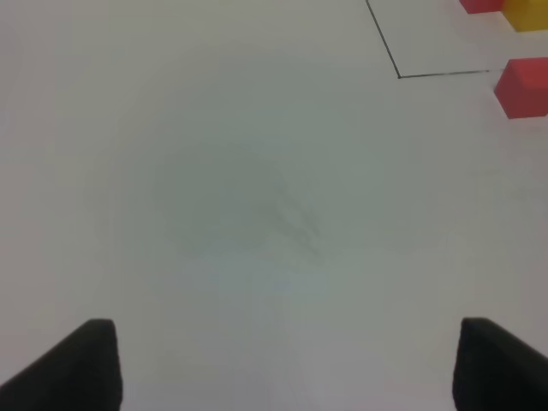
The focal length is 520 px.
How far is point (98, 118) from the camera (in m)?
0.467
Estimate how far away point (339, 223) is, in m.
0.424
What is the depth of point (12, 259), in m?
0.380
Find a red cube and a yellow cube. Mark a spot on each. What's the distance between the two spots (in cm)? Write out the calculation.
Red cube: at (522, 87), depth: about 49.4 cm
Yellow cube: at (526, 14), depth: about 58.6 cm
Difference in the image plane: about 11.3 cm
Depth difference = 58.6 - 49.4 = 9.2 cm
Total distance = sqrt(difference in the image plane^2 + depth difference^2) = sqrt(11.3^2 + 9.2^2) = 14.6 cm
